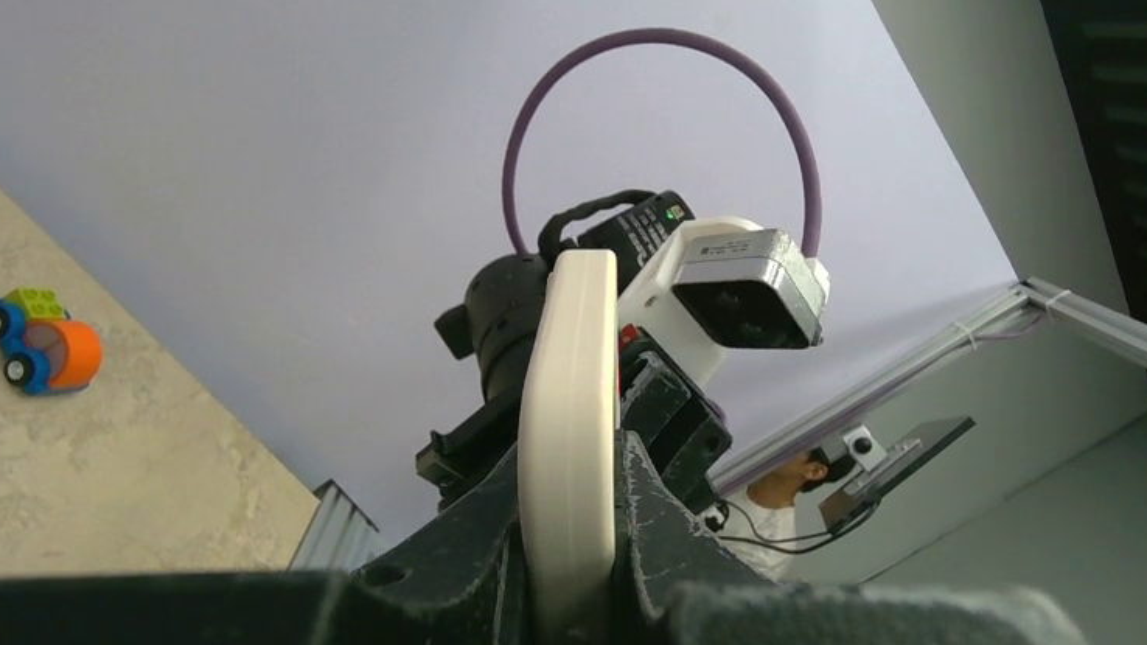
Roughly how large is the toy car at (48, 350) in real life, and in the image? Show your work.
True span ≈ 10.2 cm
Opposite edges: (18, 289), (69, 391)
Span in pixels = √((69 - 18)² + (391 - 289)²) = 114 px
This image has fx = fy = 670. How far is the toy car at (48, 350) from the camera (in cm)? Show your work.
Depth = focal length × true span / span in pixels = 670 × 10.2 / 114 = 59.9 cm
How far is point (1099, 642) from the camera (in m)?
2.39
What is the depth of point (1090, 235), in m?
2.50
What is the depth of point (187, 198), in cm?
73.6
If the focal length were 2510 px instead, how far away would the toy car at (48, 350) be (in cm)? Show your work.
Depth = focal length × true span / span in pixels = 2510 × 10.2 / 114 = 224.6 cm
